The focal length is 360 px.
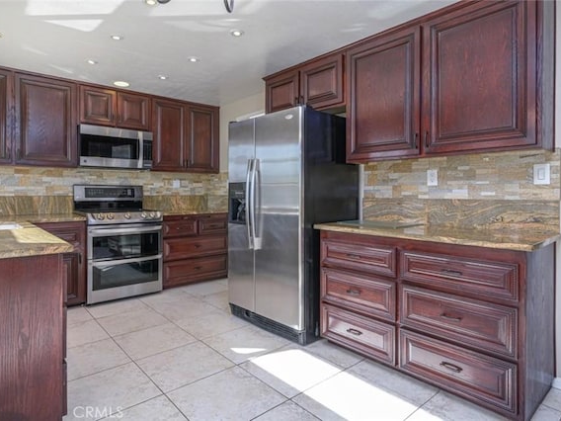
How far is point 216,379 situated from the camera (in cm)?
208

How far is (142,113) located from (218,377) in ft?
10.1

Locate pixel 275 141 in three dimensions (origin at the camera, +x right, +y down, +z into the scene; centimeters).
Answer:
(-4, -52, 269)

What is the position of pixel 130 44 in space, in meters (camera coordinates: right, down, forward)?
(-1.15, -1.27, 2.73)

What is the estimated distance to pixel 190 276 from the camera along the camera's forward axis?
13.6 ft

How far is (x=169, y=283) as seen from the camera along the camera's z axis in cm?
398

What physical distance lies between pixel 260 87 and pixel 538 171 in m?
2.70

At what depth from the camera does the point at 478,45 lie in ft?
6.73

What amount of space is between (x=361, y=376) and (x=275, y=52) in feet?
7.97

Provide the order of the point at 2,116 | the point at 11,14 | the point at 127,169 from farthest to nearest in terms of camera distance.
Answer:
the point at 127,169
the point at 2,116
the point at 11,14

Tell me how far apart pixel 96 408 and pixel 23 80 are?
3.06 meters

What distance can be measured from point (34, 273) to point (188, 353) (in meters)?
1.30

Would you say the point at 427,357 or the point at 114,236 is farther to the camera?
the point at 114,236

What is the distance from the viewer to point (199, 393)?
194cm

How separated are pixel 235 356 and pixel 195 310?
1.04 metres

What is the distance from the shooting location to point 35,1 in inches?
82.8

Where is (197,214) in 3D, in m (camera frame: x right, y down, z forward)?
(-0.97, 0.05, 4.13)

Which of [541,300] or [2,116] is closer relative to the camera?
[541,300]

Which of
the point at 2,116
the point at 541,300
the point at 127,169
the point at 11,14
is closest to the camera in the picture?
the point at 541,300

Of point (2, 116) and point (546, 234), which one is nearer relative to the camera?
point (546, 234)

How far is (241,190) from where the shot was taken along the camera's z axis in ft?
9.82

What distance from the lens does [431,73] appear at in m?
2.25

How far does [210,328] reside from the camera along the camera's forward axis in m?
2.89
